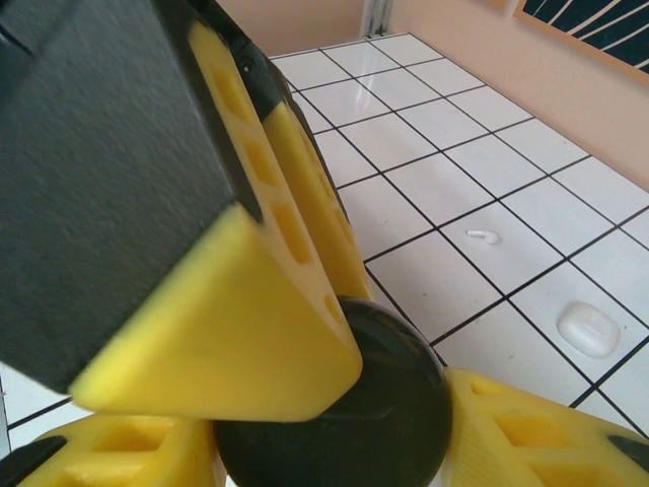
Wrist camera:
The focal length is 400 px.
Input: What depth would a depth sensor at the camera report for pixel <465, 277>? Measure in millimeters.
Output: Approximately 392 mm.
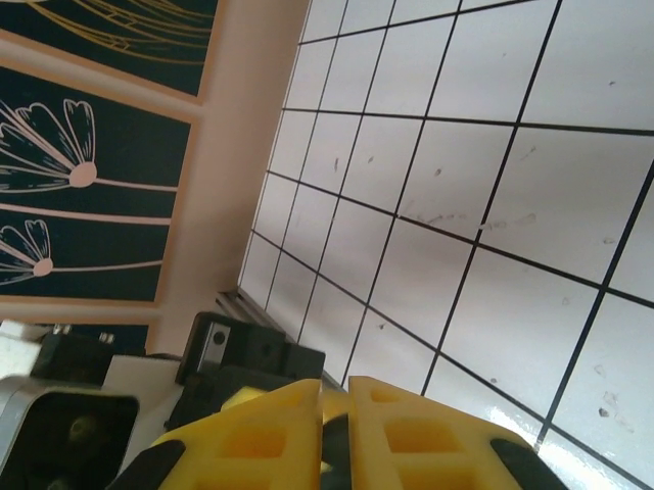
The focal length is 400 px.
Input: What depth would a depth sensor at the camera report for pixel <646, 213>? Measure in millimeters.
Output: Approximately 245 mm.
